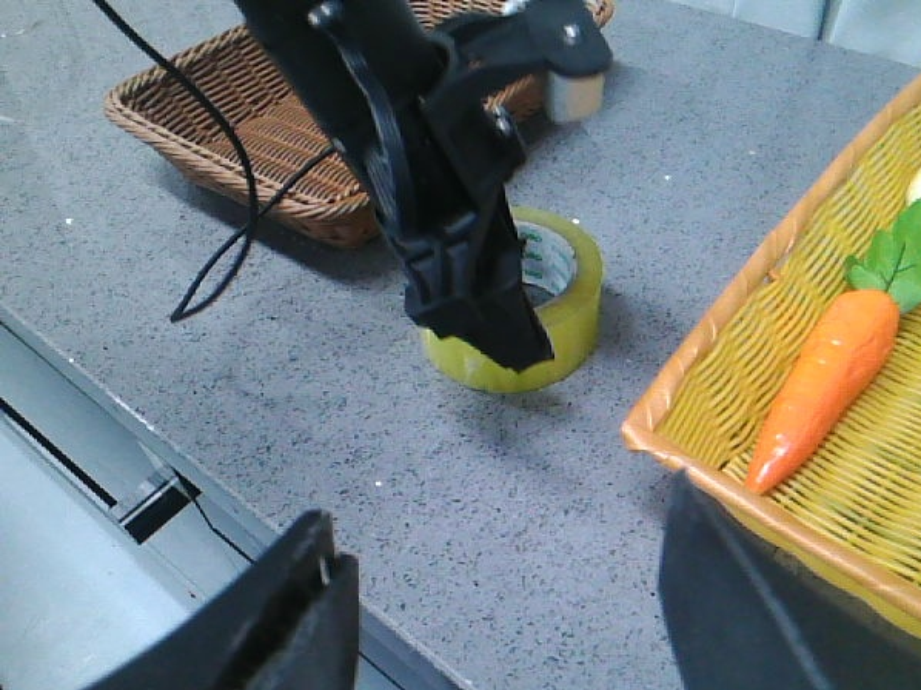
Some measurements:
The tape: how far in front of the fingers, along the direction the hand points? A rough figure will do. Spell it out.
Fourteen inches.

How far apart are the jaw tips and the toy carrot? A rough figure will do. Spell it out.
Thirteen inches.

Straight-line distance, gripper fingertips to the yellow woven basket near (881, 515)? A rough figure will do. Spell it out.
Twelve inches.

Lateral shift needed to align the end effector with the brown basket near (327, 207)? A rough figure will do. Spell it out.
Left by four inches.

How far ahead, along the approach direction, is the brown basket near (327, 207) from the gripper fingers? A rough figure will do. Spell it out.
Fourteen inches.

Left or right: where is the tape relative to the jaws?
Right.

